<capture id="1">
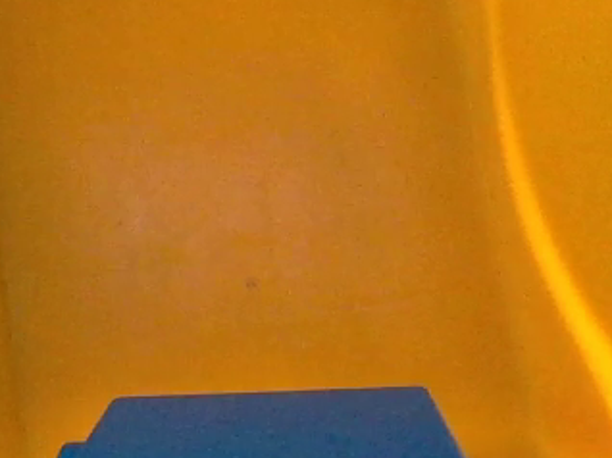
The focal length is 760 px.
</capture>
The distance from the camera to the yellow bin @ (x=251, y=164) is 15.1 cm.
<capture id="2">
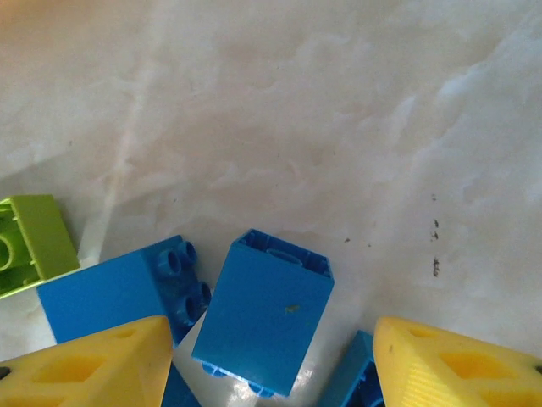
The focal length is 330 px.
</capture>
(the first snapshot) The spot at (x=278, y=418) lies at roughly 8.4 cm from the camera.
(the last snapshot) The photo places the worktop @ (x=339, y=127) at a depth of 12.2 cm.
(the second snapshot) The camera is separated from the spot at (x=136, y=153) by 13.1 cm.
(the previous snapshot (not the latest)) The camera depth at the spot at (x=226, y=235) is 14.8 cm.
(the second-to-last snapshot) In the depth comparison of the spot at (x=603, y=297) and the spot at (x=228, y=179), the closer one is the spot at (x=603, y=297).
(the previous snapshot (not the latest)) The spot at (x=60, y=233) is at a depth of 14.7 cm.
